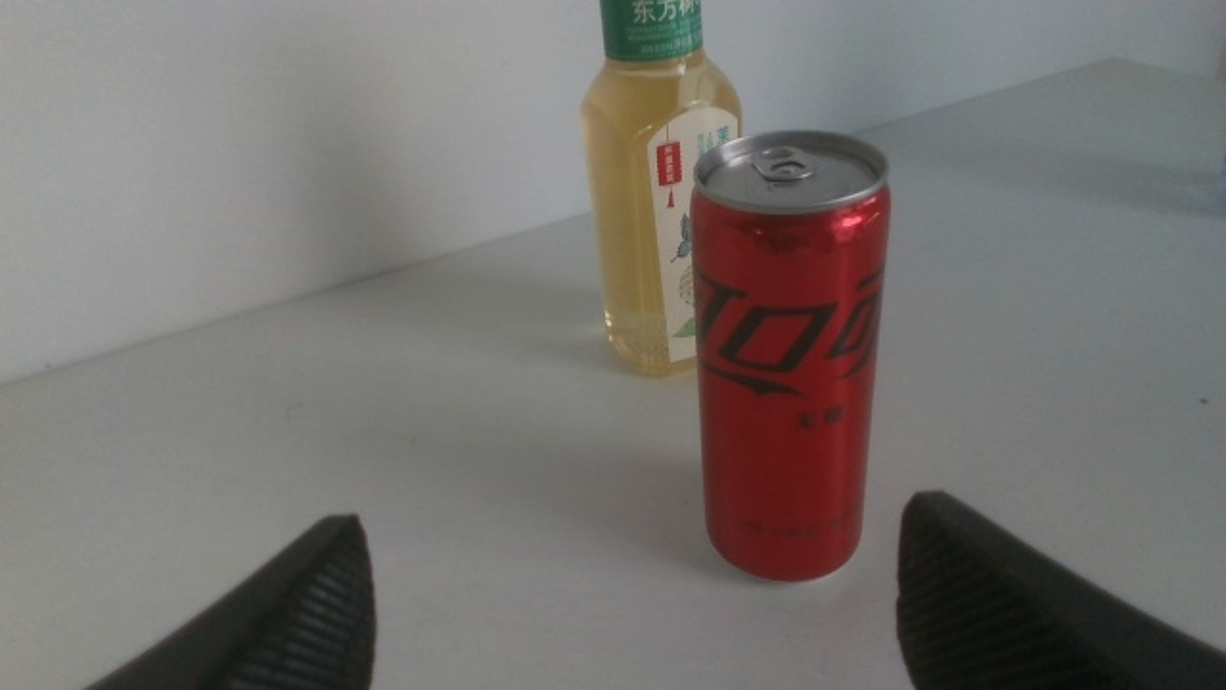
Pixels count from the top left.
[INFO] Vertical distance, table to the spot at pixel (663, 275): 56mm
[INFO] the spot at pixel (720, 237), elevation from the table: 136mm
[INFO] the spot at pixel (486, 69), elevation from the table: 109mm
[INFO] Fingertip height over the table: 150mm
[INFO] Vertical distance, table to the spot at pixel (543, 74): 98mm
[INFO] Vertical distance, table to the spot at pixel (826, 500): 40mm
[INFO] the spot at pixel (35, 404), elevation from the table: 0mm
